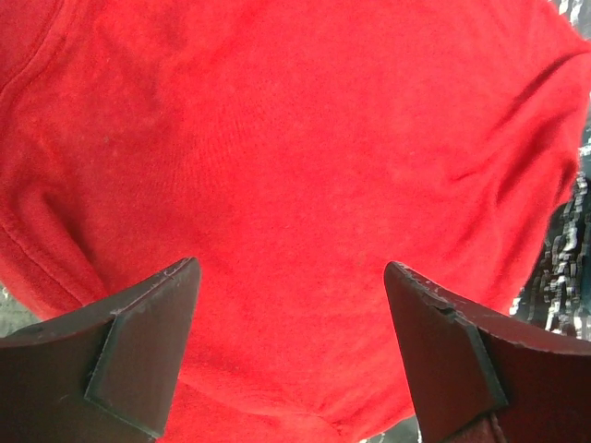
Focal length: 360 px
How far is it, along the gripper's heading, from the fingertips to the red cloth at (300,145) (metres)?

around 0.119 metres

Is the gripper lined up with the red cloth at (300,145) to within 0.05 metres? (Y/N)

Y

